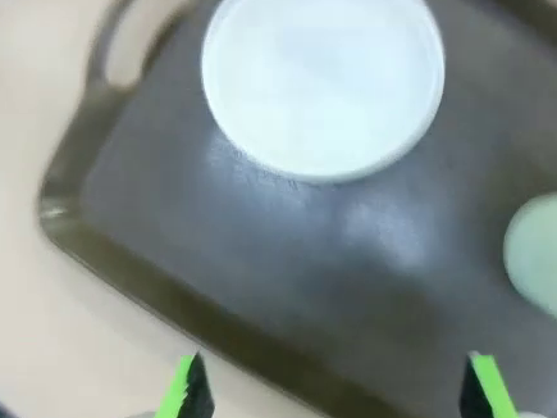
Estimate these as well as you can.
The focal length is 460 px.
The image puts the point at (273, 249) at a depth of 27.1 cm.
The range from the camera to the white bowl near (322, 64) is 25.3 cm.
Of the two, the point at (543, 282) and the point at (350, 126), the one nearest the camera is the point at (543, 282).
